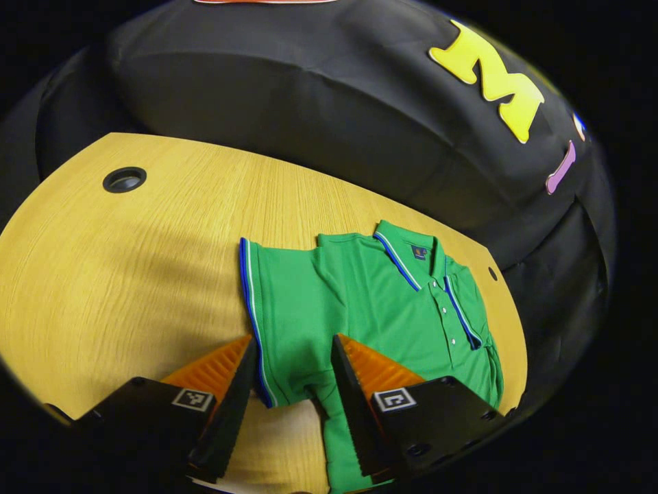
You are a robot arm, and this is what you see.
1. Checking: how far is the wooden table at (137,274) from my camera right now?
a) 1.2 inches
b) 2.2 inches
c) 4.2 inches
c)
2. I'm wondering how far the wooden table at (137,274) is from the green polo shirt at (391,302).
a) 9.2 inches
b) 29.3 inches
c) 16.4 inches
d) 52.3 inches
a)
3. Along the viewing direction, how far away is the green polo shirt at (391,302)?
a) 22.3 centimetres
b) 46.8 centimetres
a)
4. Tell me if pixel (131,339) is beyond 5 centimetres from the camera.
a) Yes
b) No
a)
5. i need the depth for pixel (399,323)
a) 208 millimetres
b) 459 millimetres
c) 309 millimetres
a)
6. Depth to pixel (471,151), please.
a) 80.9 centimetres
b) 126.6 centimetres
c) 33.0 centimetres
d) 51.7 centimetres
c)
